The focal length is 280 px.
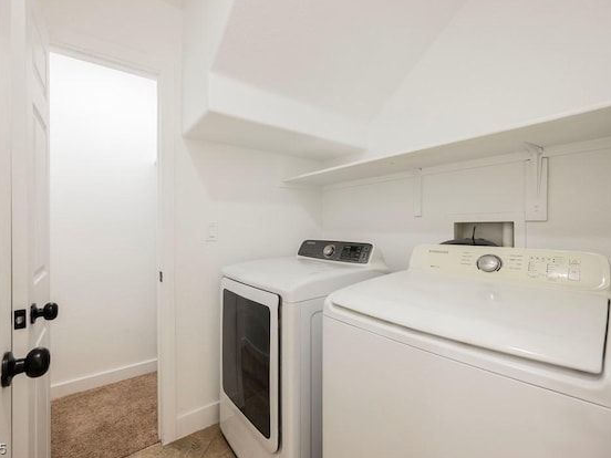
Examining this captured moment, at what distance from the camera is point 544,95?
1269 mm

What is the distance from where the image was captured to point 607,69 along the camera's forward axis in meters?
1.13

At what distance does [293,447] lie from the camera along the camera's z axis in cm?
119

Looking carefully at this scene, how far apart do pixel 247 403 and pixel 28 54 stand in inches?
64.3

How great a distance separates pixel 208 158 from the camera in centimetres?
179

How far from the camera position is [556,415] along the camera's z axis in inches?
22.8

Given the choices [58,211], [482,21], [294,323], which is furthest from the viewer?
[58,211]

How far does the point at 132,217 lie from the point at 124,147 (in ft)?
1.87

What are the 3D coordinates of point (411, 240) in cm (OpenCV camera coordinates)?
(66, 7, 176)

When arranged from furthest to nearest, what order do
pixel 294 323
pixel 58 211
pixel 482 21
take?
pixel 58 211 > pixel 482 21 > pixel 294 323

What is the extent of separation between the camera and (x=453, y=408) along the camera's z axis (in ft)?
2.32

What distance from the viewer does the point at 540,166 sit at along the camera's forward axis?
4.20 ft

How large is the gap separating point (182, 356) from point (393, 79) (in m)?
2.19

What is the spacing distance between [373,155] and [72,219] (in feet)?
7.49

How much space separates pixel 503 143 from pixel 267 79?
3.77 ft

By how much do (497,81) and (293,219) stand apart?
1.47 metres

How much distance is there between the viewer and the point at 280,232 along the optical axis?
212 centimetres

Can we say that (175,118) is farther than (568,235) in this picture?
Yes

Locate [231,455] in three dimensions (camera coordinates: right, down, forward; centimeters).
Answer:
(-42, 128, 158)

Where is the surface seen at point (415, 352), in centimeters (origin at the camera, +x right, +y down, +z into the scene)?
(30, 34, 78)

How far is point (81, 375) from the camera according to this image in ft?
6.81

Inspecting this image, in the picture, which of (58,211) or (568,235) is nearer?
(568,235)

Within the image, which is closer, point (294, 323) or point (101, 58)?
point (294, 323)
